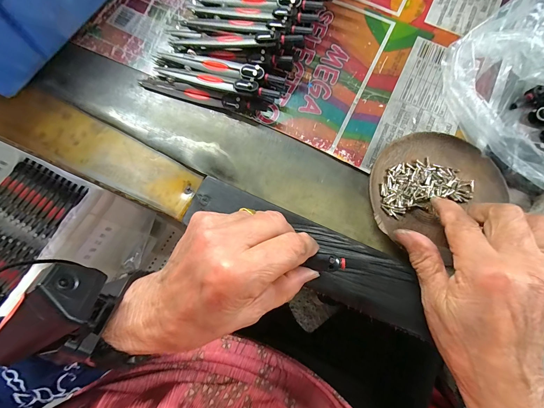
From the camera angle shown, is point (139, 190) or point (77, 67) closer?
point (139, 190)

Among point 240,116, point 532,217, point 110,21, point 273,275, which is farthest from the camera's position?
point 110,21

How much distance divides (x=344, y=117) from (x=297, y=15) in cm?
10.1

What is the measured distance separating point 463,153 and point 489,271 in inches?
5.03

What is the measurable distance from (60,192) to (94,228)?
253 millimetres

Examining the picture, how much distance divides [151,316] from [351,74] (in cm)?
27.9

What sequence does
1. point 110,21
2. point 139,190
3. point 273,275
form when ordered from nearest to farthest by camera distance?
point 273,275
point 139,190
point 110,21

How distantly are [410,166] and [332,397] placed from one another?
25.8 centimetres

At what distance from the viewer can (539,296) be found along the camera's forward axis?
0.15 meters

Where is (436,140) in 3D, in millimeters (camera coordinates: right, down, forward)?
(149, -58, 240)

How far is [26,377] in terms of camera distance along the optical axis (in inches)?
6.83

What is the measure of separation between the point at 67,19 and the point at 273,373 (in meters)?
0.41

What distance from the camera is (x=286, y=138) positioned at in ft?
0.83

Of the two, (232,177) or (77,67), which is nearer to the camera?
(232,177)

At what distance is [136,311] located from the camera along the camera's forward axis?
0.16m

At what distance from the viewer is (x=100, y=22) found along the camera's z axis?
283 mm

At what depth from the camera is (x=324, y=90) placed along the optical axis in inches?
10.55

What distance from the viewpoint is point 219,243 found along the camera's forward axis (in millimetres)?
139

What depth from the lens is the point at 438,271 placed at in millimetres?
183

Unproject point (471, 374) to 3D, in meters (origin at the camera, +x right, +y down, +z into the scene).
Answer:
(0.120, 0.102, 0.158)

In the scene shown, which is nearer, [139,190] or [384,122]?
[139,190]

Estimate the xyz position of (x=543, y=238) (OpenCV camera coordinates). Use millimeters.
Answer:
(171, 22, 167)

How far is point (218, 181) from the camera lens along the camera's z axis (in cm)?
22.8
